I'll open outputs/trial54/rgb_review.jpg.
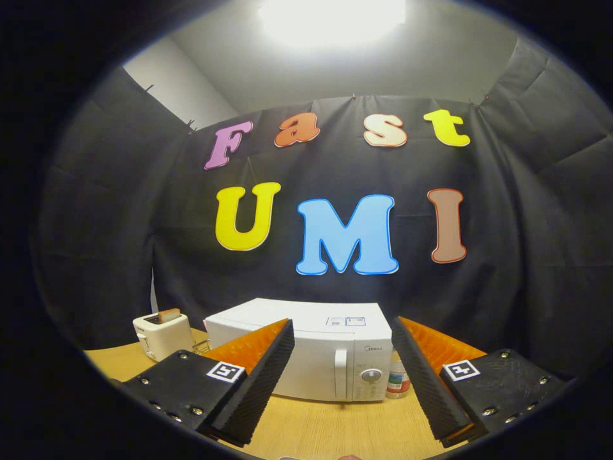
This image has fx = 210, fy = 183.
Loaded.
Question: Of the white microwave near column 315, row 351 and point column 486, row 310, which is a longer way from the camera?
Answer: point column 486, row 310

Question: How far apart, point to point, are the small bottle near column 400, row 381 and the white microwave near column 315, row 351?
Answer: about 19.8 centimeters

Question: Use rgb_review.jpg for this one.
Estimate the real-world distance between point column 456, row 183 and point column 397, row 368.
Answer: about 73.2 centimeters

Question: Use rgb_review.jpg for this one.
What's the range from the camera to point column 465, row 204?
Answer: about 59.5 centimeters

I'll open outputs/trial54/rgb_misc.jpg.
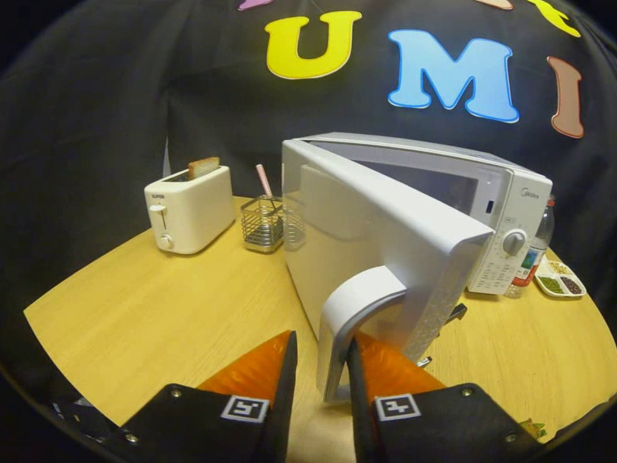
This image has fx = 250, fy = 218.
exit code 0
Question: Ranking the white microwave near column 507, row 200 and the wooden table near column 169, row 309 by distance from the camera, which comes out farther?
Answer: the wooden table

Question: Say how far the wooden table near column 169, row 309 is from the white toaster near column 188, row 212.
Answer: about 21.5 centimeters

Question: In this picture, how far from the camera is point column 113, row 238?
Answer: about 73.3 centimeters

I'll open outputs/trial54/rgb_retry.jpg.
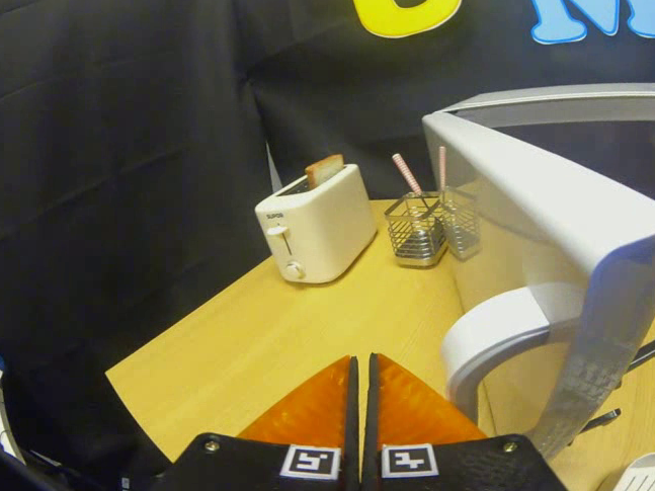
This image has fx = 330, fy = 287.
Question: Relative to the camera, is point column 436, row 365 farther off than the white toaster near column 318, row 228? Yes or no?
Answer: no

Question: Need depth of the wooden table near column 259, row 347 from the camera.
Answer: about 44.0 centimeters

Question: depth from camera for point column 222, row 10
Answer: about 76.5 centimeters

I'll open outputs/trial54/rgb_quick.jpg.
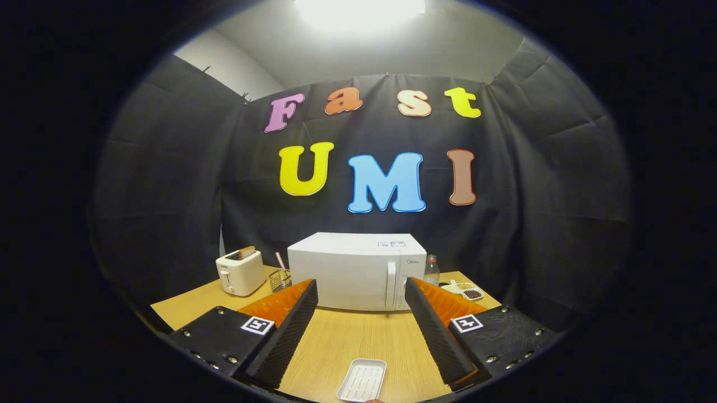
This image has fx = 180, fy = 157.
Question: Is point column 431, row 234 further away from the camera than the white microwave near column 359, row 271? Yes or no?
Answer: yes

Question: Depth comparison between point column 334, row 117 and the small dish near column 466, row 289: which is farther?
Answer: point column 334, row 117

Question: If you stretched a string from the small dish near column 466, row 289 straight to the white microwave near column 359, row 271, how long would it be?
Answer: about 44.2 centimeters

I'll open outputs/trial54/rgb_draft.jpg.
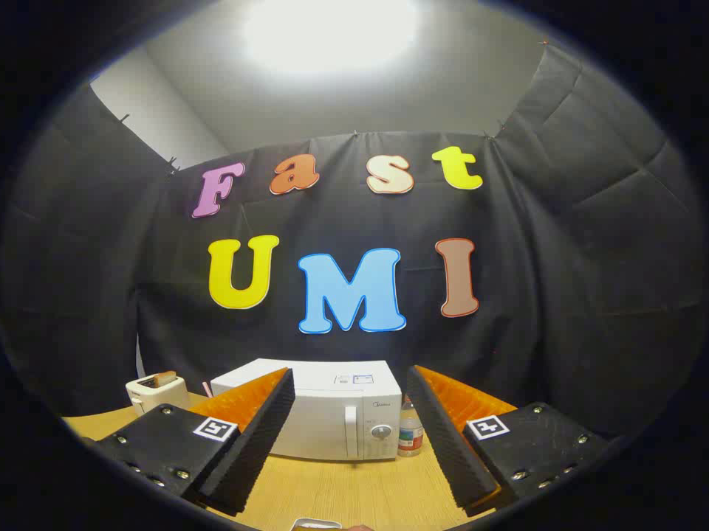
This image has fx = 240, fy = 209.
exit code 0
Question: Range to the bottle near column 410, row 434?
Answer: about 36.7 centimeters

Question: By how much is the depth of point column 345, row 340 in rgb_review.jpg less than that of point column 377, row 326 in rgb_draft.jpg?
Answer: 43.4 centimeters

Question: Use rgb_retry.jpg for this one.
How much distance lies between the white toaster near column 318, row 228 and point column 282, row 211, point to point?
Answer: about 6.0 centimeters

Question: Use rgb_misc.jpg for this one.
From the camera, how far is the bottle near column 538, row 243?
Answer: about 28.5 centimeters

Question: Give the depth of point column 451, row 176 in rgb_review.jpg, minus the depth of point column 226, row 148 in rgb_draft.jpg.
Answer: -158.3 centimeters

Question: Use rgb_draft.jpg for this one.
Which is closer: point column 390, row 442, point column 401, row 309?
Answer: point column 390, row 442

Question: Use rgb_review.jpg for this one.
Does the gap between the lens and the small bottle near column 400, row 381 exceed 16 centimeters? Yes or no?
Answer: yes

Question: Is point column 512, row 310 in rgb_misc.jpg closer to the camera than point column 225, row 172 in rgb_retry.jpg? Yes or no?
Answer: yes

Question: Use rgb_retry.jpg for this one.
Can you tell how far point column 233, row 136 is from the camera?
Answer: about 90.7 centimeters

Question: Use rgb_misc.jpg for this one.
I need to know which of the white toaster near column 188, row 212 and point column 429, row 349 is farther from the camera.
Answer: the white toaster near column 188, row 212

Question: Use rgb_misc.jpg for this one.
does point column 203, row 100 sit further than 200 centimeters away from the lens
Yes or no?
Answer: no

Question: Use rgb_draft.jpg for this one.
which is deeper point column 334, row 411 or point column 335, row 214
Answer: point column 335, row 214

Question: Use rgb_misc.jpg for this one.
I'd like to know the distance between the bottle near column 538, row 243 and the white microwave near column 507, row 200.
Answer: about 12.7 centimeters

